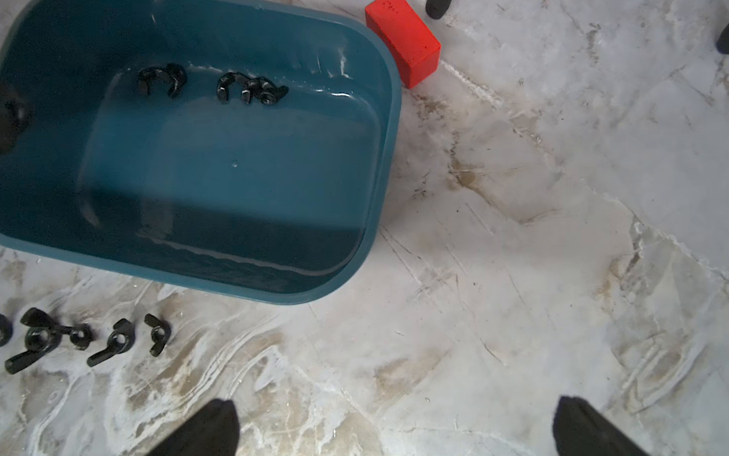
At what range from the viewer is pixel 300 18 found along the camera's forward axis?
0.212 meters

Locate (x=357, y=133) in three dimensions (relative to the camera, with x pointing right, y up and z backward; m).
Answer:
(-0.004, 0.067, -0.258)

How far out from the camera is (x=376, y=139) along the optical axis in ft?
0.836

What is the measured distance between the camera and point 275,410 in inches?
9.48

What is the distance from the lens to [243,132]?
10.60 inches

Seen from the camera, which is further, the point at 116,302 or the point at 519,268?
the point at 116,302

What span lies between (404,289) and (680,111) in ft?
0.825

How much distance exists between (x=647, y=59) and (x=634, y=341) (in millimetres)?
206

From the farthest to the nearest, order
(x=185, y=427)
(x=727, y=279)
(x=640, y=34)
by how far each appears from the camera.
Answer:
1. (x=640, y=34)
2. (x=727, y=279)
3. (x=185, y=427)

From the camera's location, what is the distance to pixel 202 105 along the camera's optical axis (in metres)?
0.276

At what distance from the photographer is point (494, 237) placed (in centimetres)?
24.0

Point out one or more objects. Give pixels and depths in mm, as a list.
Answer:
- red block (403,35): 240 mm

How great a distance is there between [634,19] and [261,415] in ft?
1.323

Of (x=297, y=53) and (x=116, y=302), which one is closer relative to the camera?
(x=297, y=53)

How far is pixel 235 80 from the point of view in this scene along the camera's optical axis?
10.86 inches

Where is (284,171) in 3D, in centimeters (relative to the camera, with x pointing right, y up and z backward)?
(-5.9, 4.0, -26.1)

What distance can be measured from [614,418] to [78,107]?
42.8 centimetres

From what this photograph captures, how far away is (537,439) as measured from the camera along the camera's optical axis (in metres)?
0.219
